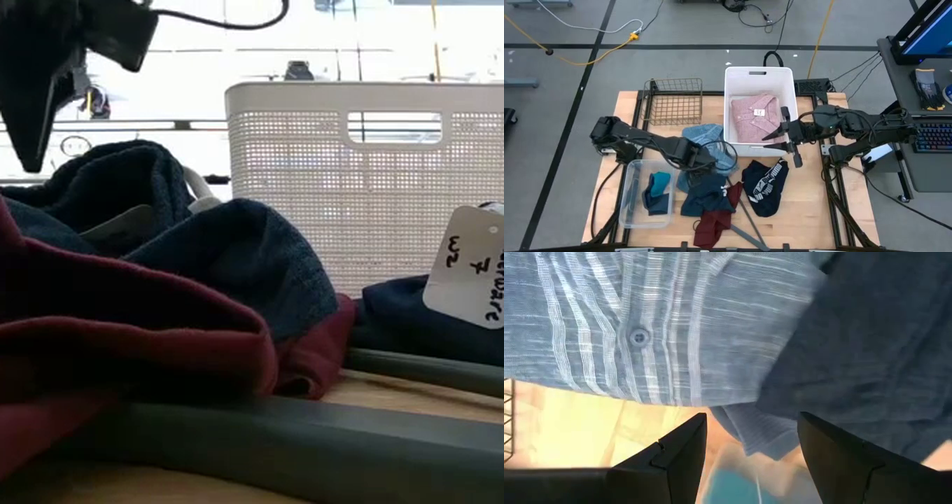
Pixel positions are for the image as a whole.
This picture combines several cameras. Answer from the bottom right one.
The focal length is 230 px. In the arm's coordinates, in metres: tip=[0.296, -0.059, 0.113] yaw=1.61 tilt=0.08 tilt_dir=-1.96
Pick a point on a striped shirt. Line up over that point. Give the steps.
Striped shirt: pixel (644, 322)
Spot straight below the gripper: (749, 381)
Error right in the image ≈ -0.069 m
Error up in the image ≈ 0.044 m
Image right, in the arm's axes = (cos(yaw), sin(yaw)) = (cos(1.61), sin(1.61)) = (-0.039, 0.999)
Image up, in the arm's axes = (-sin(yaw), cos(yaw)) = (-0.999, -0.039)
Move = error right × image right + error up × image up = -0.069 × (-0.039, 0.999) + 0.044 × (-0.999, -0.039) = (-0.041, -0.071) m
Goal = tip + move = (0.296, -0.059) + (-0.041, -0.071) = (0.255, -0.130) m
Distance to move = √((-0.041)² + (-0.071)²) = 0.082 m
Lined up before moving (within 0.02 m)? 0.082 ≥ 0.02, so no
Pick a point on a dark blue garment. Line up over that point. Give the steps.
Dark blue garment: pixel (882, 350)
Spot straight below the gripper: (749, 381)
Error right in the image ≈ 0.072 m
Error up in the image ≈ 0.029 m
Image right, in the arm's axes = (cos(yaw), sin(yaw)) = (cos(1.61), sin(1.61)) = (-0.039, 0.999)
Image up, in the arm's axes = (-sin(yaw), cos(yaw)) = (-0.999, -0.039)
Move = error right × image right + error up × image up = 0.072 × (-0.039, 0.999) + 0.029 × (-0.999, -0.039) = (-0.032, 0.071) m
Goal = tip + move = (0.296, -0.059) + (-0.032, 0.071) = (0.264, 0.012) m
Distance to move = √((-0.032)² + 0.071²) = 0.078 m
Lined up before moving (within 0.02 m)? 0.078 ≥ 0.02, so no
